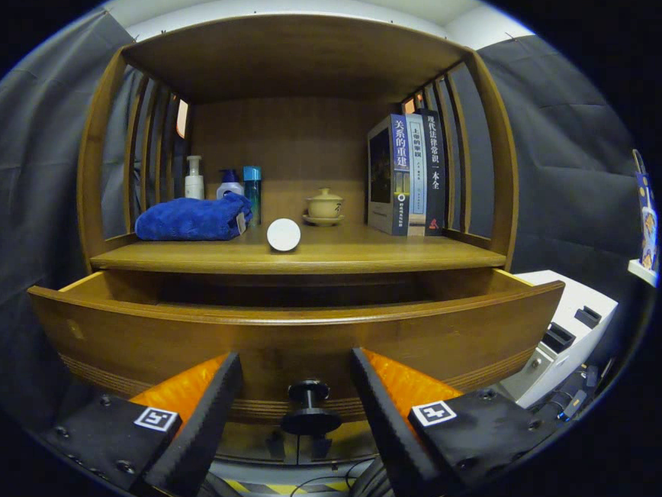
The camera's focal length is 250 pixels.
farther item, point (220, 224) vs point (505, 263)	point (220, 224)
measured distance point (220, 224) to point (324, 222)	0.245 meters
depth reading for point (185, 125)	0.512 meters
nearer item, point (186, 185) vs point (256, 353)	point (256, 353)
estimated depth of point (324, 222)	0.549 meters
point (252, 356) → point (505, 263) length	0.333 meters
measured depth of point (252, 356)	0.143 meters
